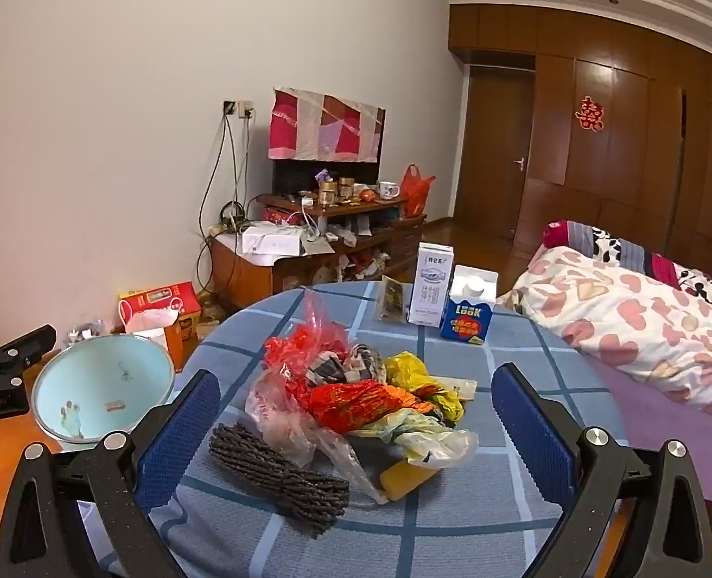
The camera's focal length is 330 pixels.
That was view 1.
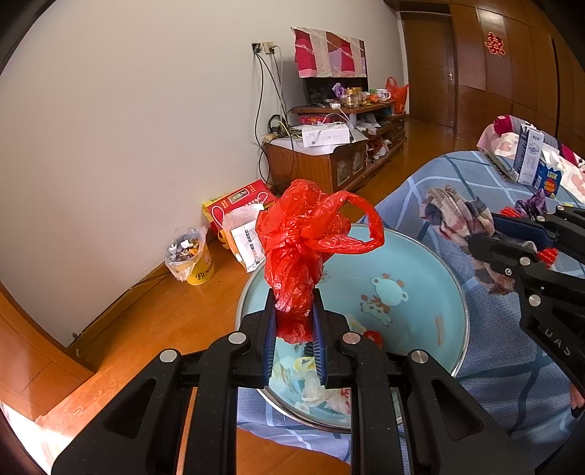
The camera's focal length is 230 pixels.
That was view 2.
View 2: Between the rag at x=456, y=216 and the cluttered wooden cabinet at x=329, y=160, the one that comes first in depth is the rag.
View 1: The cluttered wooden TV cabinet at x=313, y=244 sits 1.48 metres from the camera.
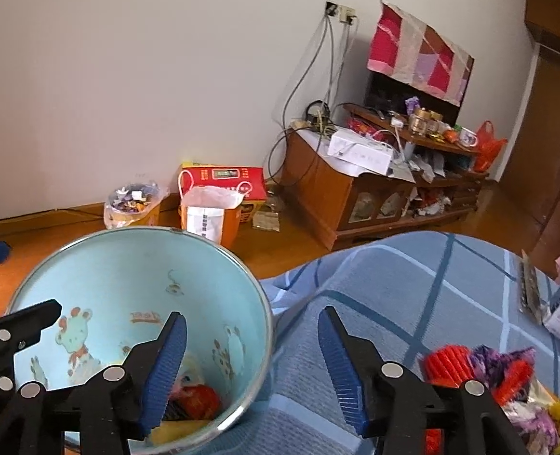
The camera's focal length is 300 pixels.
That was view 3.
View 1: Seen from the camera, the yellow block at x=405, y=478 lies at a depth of 0.26 metres.
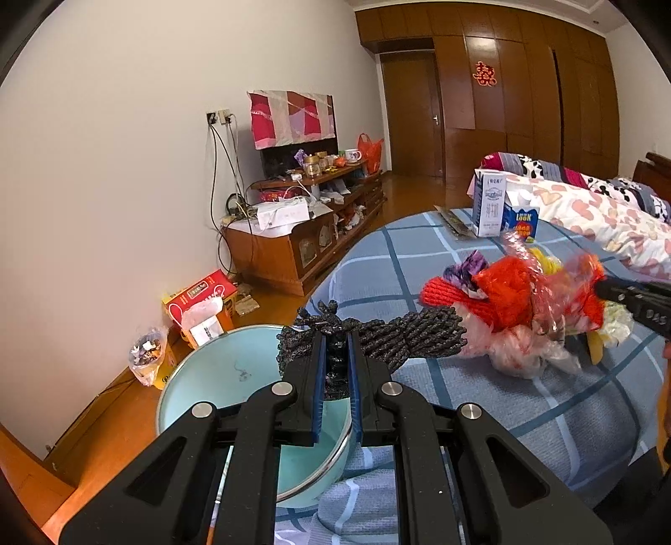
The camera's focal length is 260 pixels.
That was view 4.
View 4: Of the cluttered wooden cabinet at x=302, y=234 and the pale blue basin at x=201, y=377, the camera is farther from the cluttered wooden cabinet.
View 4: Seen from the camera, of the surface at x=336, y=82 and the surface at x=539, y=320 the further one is the surface at x=336, y=82.
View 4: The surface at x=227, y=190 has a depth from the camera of 1.38 metres.
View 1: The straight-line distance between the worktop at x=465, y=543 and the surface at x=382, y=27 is 2.95 metres.
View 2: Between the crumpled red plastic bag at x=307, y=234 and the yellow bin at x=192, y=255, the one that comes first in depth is the crumpled red plastic bag.
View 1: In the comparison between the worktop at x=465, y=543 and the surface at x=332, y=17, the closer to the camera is the worktop at x=465, y=543.
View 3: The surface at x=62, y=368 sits 0.23 metres from the camera.
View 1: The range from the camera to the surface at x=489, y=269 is 2.82 metres.
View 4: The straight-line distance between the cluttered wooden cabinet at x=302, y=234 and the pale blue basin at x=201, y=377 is 1.09 metres.
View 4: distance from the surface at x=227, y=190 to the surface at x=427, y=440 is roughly 1.59 metres
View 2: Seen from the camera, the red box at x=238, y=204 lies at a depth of 1.10 metres.
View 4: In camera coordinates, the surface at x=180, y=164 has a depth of 1.07 metres.
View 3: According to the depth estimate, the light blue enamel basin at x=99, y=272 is 0.27 metres from the camera.
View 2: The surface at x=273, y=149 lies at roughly 1.31 metres from the camera.
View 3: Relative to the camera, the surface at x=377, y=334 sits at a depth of 0.22 metres.
